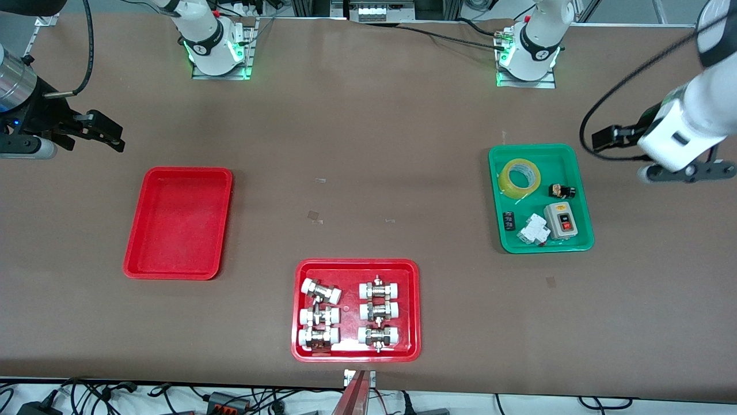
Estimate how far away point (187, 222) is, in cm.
110.0
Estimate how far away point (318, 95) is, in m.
1.24
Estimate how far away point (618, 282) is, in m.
1.05
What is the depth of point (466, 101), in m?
1.24
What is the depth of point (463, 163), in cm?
116.5
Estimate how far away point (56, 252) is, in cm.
107.9
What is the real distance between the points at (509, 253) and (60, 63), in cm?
159.9
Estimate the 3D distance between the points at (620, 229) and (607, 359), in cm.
36.8
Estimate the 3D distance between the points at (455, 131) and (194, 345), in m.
0.98
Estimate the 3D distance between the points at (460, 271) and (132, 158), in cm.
105.7
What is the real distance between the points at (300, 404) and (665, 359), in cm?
95.8
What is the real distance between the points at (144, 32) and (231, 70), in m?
0.36
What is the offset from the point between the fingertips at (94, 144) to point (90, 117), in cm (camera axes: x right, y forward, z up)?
6.4, -9.8, 2.7
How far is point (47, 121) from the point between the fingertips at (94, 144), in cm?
13.4
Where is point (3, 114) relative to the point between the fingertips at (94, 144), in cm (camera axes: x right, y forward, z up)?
-0.8, -16.2, 1.5
